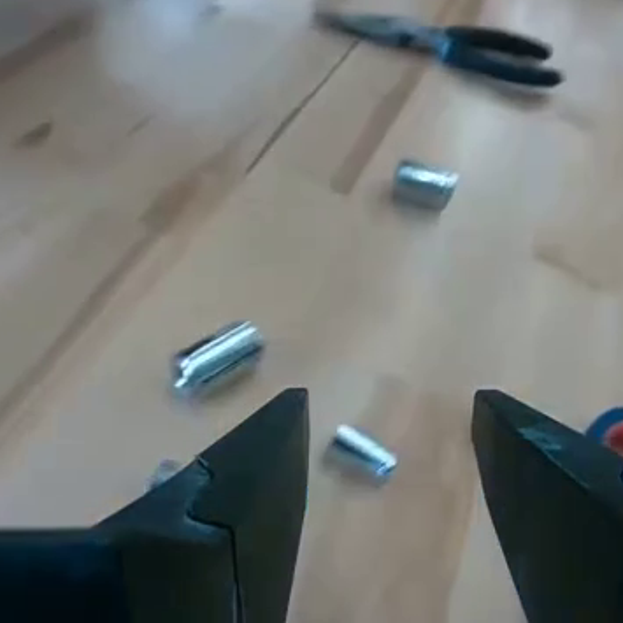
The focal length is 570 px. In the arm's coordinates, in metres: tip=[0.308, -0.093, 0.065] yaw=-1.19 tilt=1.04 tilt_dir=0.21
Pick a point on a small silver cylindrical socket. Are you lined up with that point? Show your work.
Small silver cylindrical socket: at (221, 357)
Where the gripper would land if lowered straight down: (310, 529)
Offset right in the picture ≈ -0.032 m
Offset up in the picture ≈ 0.049 m
Picture right, in the arm's axes = (cos(yaw), sin(yaw)) = (cos(-1.19), sin(-1.19)) = (0.372, -0.928)
Picture up, in the arm's axes = (-sin(yaw), cos(yaw)) = (0.928, 0.372)
Move = offset right * picture right + offset up * picture up = -0.032 * (0.372, -0.928) + 0.049 * (0.928, 0.372) = (0.034, 0.048) m
Goal = tip + move = (0.308, -0.093) + (0.034, 0.048) = (0.342, -0.045) m
Distance to move = sqrt(0.034^2 + 0.048^2) = 0.059 m
Lined up (within 0.02 m)? 0.059 >= 0.02, so no
